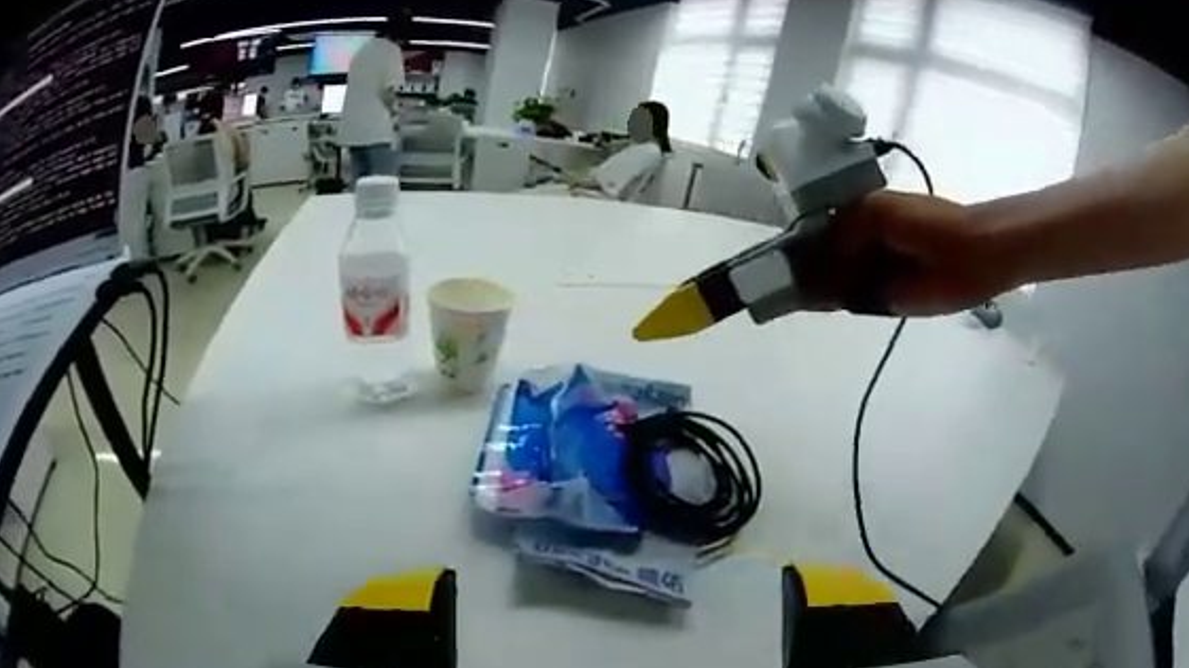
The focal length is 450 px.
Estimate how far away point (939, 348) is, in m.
0.813
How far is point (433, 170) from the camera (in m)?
2.760
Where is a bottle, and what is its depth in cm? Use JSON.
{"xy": [376, 266], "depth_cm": 27.3}
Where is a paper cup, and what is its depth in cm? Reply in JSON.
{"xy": [473, 336], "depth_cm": 33.7}
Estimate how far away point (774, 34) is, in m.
2.810
